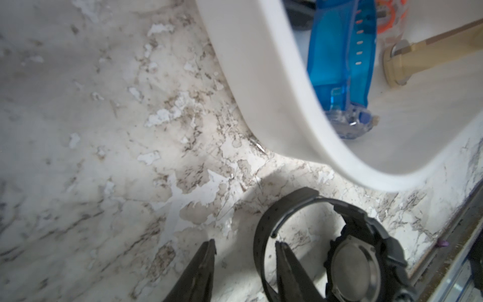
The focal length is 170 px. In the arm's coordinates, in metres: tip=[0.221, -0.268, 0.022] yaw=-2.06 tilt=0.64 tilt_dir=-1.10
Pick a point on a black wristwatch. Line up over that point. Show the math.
Black wristwatch: pixel (353, 261)
Going straight down, the gripper lands at: (237, 242)
Gap right in the image ≈ 0.069 m
Gap up in the image ≈ -0.013 m
Image right, in the arm's axes = (cos(yaw), sin(yaw)) = (cos(-2.06), sin(-2.06)) = (-0.470, -0.883)
Image up, in the arm's axes = (-sin(yaw), cos(yaw)) = (0.883, -0.470)
Move = gap right · image right + gap up · image up = 0.069 · (-0.470, -0.883) + (-0.013) · (0.883, -0.470) = (-0.044, -0.055) m
Target = tip + move = (0.221, -0.268) + (-0.044, -0.055) = (0.177, -0.323) m
Length of the move = √((-0.044)² + (-0.055)²) = 0.070 m
Lined up before moving (within 0.02 m)? 0.070 ≥ 0.02, so no
